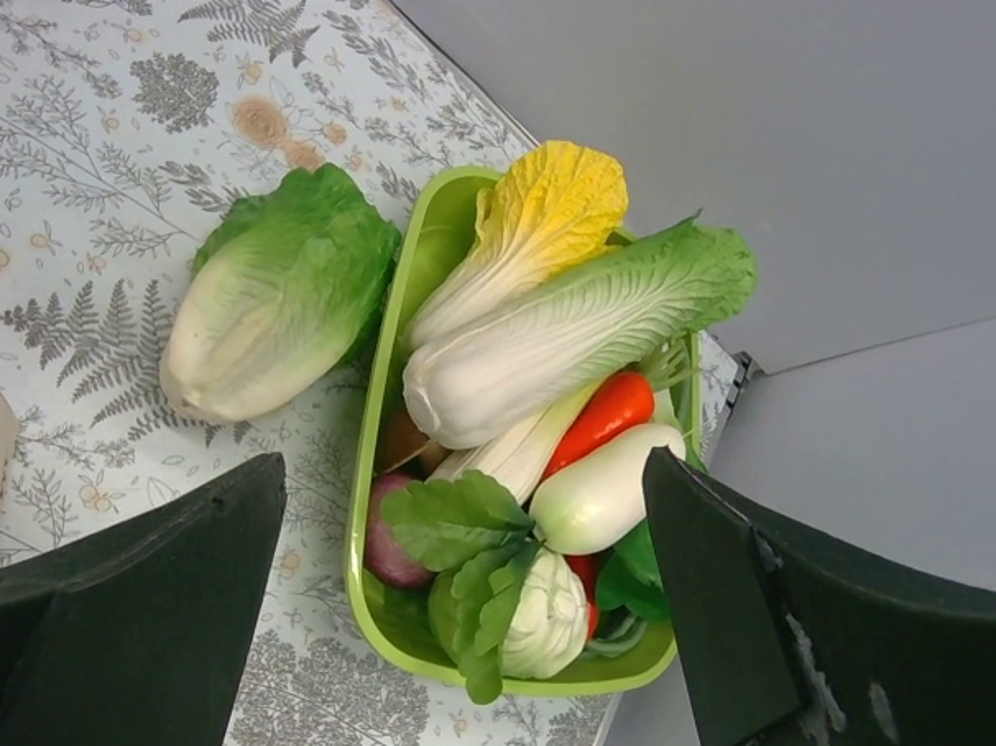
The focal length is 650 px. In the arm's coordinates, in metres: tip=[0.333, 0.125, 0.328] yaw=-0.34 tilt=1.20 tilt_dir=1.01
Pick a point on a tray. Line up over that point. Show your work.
Tray: pixel (377, 613)
Where the gripper would land: (226, 527)
Error right in the picture ≈ 0.082 m
Error up in the picture ≈ -0.051 m
Picture right, in the arm's axes = (cos(yaw), sin(yaw)) = (cos(-0.34), sin(-0.34)) = (0.943, -0.333)
Picture up, in the arm's axes = (-sin(yaw), cos(yaw)) = (0.333, 0.943)
Move = error right × picture right + error up × picture up = 0.082 × (0.943, -0.333) + (-0.051) × (0.333, 0.943) = (0.060, -0.075) m
Target = tip + move = (0.333, 0.125) + (0.060, -0.075) = (0.393, 0.050) m
Distance to move = √(0.060² + (-0.075)²) = 0.096 m
Lined up to begin with (within 0.02 m)? 0.096 ≥ 0.02, so no
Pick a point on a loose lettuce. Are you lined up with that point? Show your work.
Loose lettuce: pixel (280, 293)
Where the gripper would land: (226, 527)
Error right in the picture ≈ 0.000 m
Error up in the picture ≈ 0.125 m
Picture right, in the arm's axes = (cos(yaw), sin(yaw)) = (cos(-0.34), sin(-0.34)) = (0.943, -0.333)
Picture up, in the arm's axes = (-sin(yaw), cos(yaw)) = (0.333, 0.943)
Move = error right × picture right + error up × picture up = 0.000 × (0.943, -0.333) + 0.125 × (0.333, 0.943) = (0.042, 0.118) m
Target = tip + move = (0.333, 0.125) + (0.042, 0.118) = (0.375, 0.243) m
Distance to move = √(0.042² + 0.118²) = 0.125 m
Lined up (within 0.02 m)? 0.125 ≥ 0.02, so no
